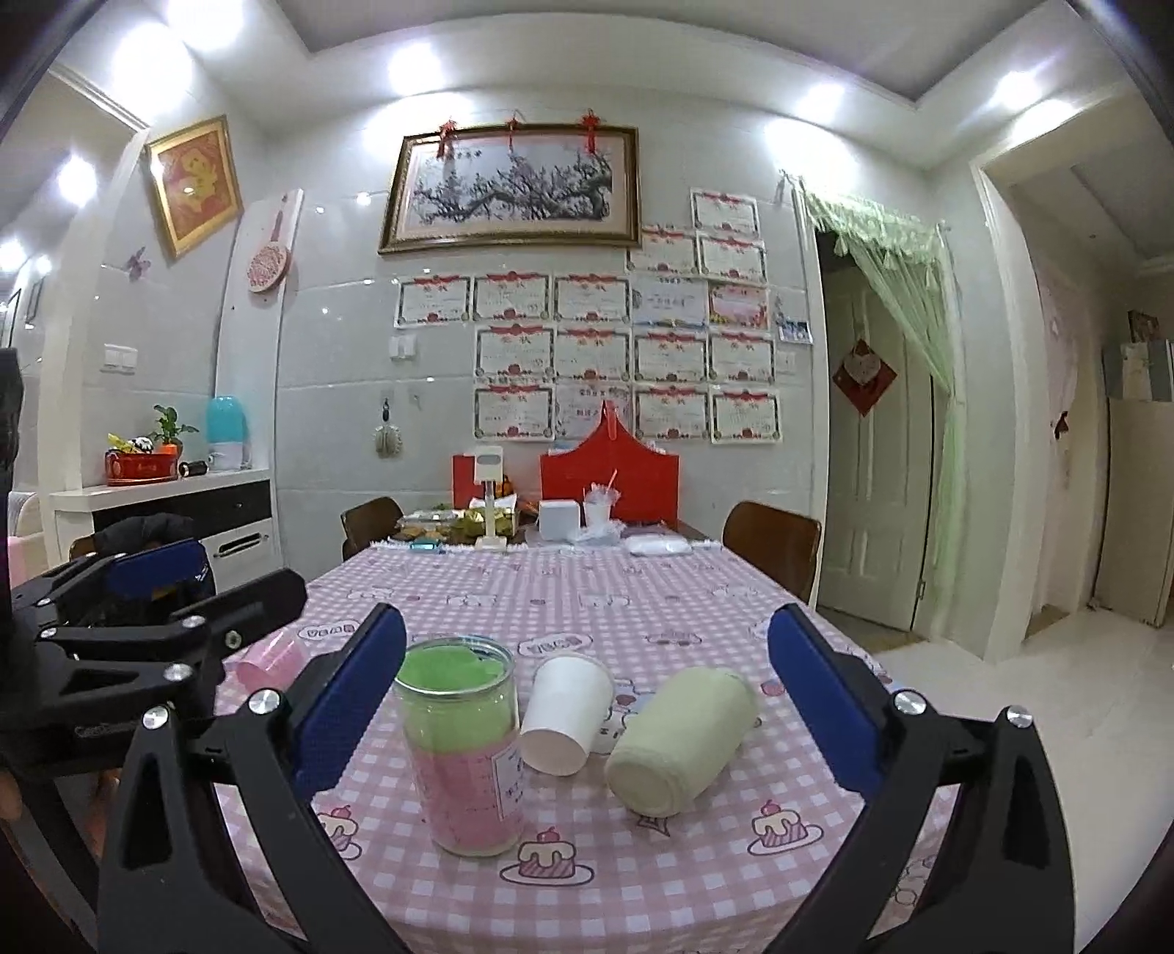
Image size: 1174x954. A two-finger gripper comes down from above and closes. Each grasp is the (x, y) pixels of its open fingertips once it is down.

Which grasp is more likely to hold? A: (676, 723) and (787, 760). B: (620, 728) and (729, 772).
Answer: B

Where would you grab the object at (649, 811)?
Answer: [[627, 720], [742, 753]]

